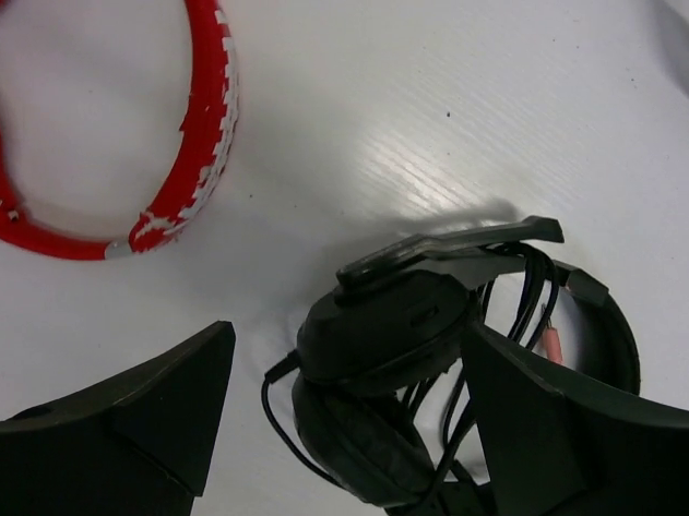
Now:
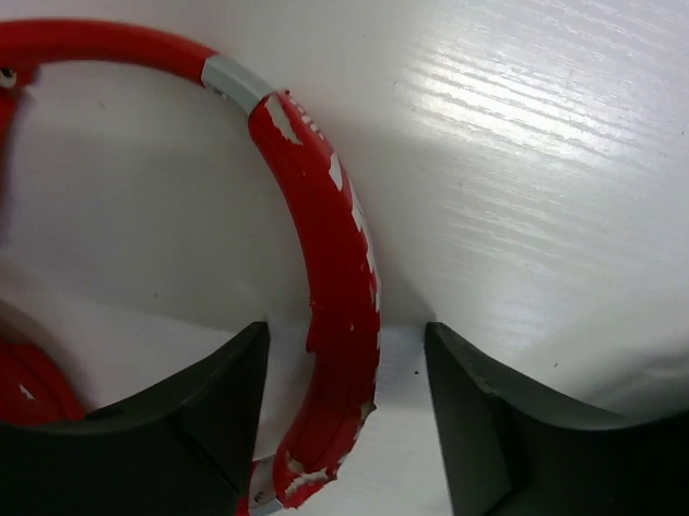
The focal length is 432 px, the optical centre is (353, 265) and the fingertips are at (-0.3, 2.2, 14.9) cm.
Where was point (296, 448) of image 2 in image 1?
[152, 205]
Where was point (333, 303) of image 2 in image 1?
[200, 88]
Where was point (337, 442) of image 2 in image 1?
[181, 196]
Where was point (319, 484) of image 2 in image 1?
[162, 233]
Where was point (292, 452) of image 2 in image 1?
[148, 208]
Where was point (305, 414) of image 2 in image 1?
[167, 180]
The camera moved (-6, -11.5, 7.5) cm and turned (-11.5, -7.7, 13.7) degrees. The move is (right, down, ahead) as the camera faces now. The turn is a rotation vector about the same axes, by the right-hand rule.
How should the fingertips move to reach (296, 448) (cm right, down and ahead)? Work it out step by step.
Match in image 1: (152, 205)
Lens distortion: small
With the camera's turn undone = (152, 205) rotated by (11.5, 7.7, -13.7) degrees = (194, 162)
Parallax in y = 162 - 448 = -286 px
Pixels from centre = 162 - 265 = -103 px
Depth = (focal length * move down - pixels from centre * move ahead) / parallax = (432 * (-11.5) - (-103) * 7.5) / (-286) = (-4968 - (-772.5)) / (-286) = -4195.5 / (-286) = 14.7 cm
Right of the camera = (x - centre x) * depth / focal length = (296 - 353) * 14.7 / 432 = -1.9 cm
Down from the camera = (y - centre y) * depth / focal length = (448 - 265) * 14.7 / 432 = 6.2 cm
From the fingertips = (right, down, depth) - fingertips = (-1.9, 6.2, 14.7) - (-0.3, 2.2, 14.9) = (-1.6, 4.0, -0.2) cm
Between the fingers? no
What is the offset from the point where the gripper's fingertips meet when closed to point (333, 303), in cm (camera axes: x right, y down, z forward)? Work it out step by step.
Match in image 1: (200, 88)
Lens distortion: small
With the camera's turn undone = (200, 88) rotated by (11.5, 7.7, -13.7) degrees = (201, 27)
Parallax in y = 27 - 303 = -276 px
Pixels from centre = 27 - 265 = -238 px
Depth = (focal length * move down - pixels from centre * move ahead) / parallax = (432 * (-11.5) - (-238) * 7.5) / (-276) = (-4968 - (-1785)) / (-276) = -3183 / (-276) = 11.5 cm
Right of the camera = (x - centre x) * depth / focal length = (333 - 353) * 11.5 / 432 = -0.5 cm
Down from the camera = (y - centre y) * depth / focal length = (303 - 265) * 11.5 / 432 = 1.0 cm
From the fingertips = (right, down, depth) - fingertips = (-0.5, 1.0, 11.5) - (-0.3, 2.2, 14.9) = (-0.2, -1.2, -3.4) cm
Between the fingers? no
